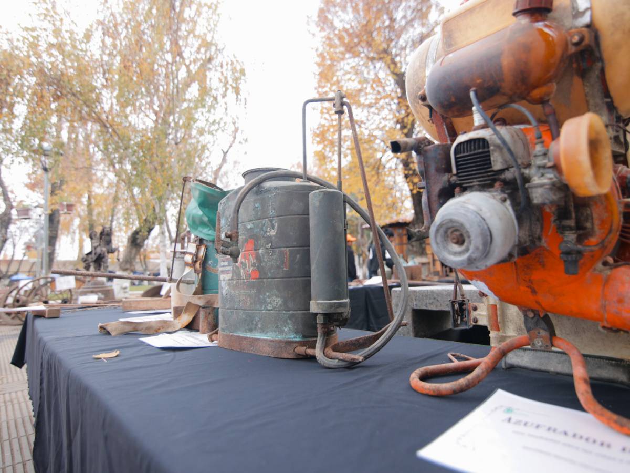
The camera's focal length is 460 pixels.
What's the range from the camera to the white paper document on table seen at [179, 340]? about 137.8 centimeters
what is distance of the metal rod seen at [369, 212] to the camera about 113.1 centimeters
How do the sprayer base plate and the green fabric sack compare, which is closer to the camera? the sprayer base plate
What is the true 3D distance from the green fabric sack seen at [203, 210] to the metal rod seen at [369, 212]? about 67.4 centimeters
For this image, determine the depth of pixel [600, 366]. about 85.5 centimeters
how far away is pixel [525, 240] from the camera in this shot about 73.0 centimeters
